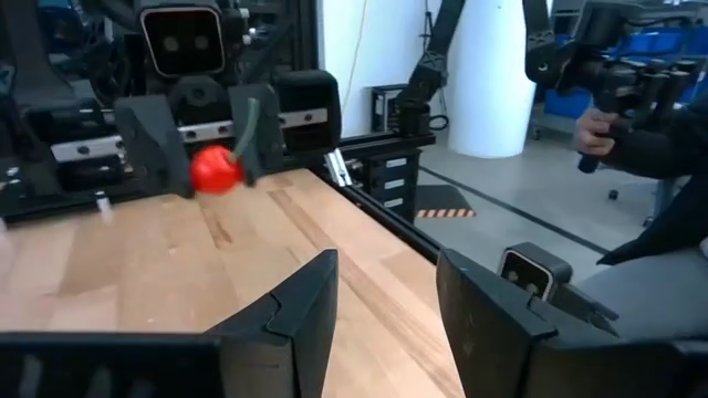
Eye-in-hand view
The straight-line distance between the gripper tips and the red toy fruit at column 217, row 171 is 10.9 cm.
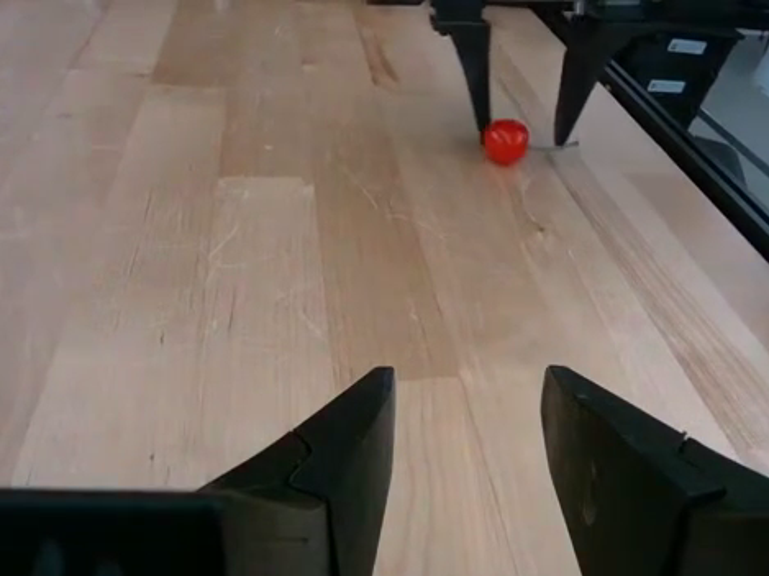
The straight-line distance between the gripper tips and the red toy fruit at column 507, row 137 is 22.7 cm.
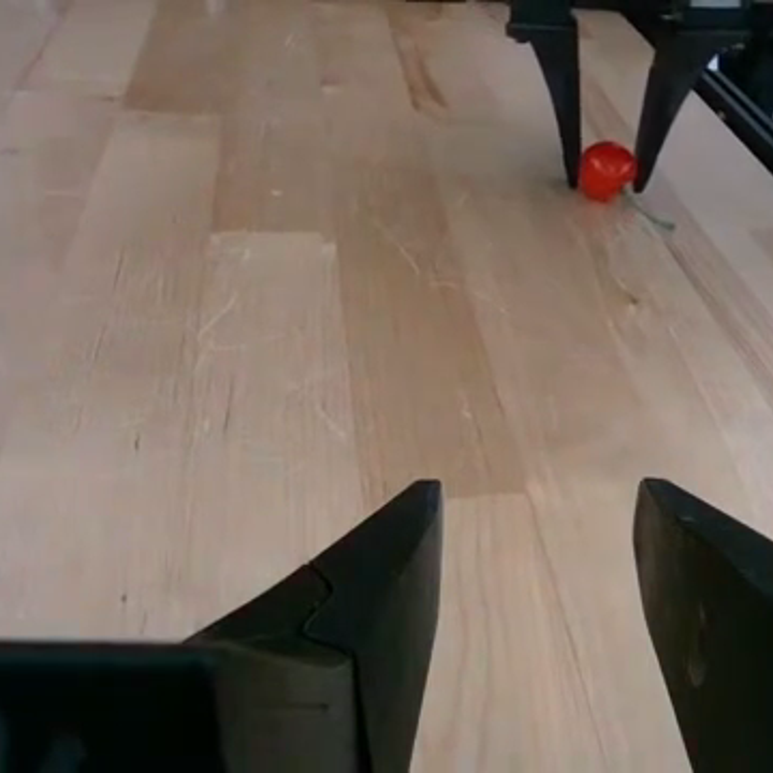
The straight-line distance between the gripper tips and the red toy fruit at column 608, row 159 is 24.3 cm.
